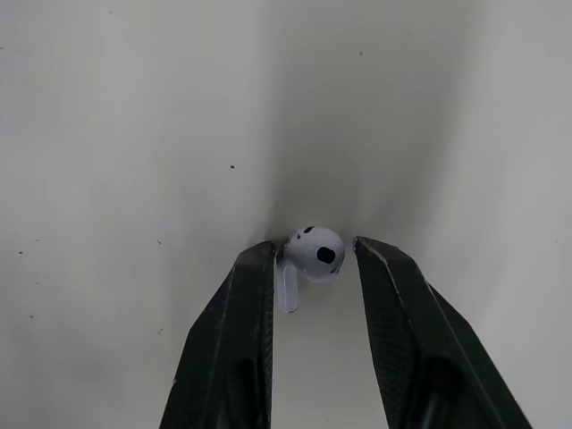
Distance of the spot at x=175, y=34 from the lens? No need to be exact. Reply in plain English.
Judging by eye, the spot at x=175, y=34 is 0.07 m from the camera.
If I'm looking through this camera, how far away is the spot at x=483, y=105? No need to be exact. Reply in plain English.
The spot at x=483, y=105 is at a depth of 0.09 m.
camera to the short stem at x=288, y=290 distance pls
No need to be exact. Reply in plain English.
In camera coordinates, the short stem at x=288, y=290 has a depth of 0.10 m.
Estimate the distance that separates the spot at x=161, y=146 and the short stem at x=288, y=290. No need to be exact. Reply in plain English.
distance from the spot at x=161, y=146 to the short stem at x=288, y=290 is roughly 0.05 m
